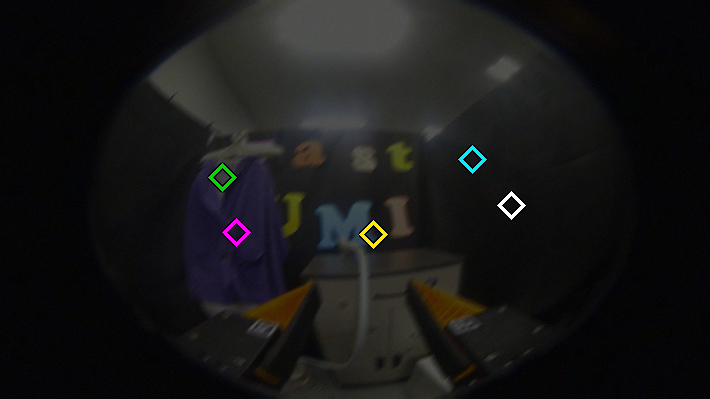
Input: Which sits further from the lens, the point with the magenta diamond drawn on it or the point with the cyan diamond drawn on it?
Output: point with the cyan diamond drawn on it
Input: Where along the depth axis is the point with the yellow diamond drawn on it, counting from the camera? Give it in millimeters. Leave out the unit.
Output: 1084
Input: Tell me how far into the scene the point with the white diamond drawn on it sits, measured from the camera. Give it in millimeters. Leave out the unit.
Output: 569
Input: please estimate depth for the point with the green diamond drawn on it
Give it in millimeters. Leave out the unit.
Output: 505
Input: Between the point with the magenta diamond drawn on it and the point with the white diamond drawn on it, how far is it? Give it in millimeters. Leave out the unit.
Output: 1011
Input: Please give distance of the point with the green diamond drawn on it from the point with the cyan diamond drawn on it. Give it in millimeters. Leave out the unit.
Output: 1140
